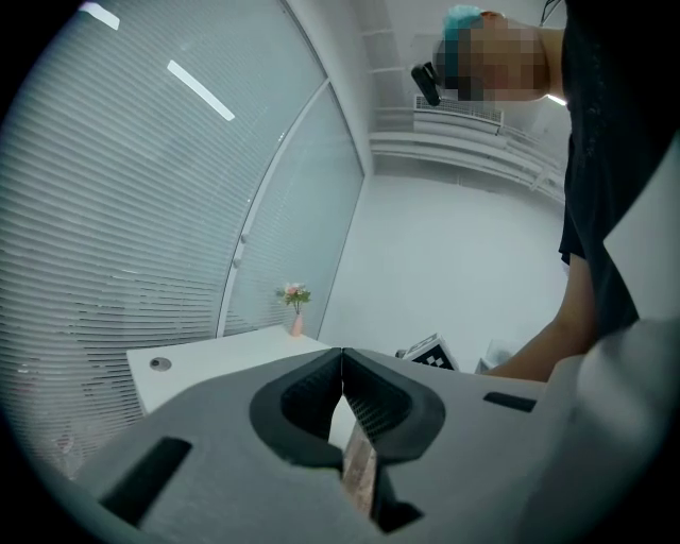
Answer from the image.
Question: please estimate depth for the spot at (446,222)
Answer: about 148.0 cm

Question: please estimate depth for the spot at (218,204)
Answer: about 47.4 cm

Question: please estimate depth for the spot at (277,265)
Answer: about 85.0 cm

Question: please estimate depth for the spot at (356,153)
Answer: about 130.9 cm

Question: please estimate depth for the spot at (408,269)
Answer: about 149.6 cm

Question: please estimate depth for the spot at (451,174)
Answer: about 155.2 cm

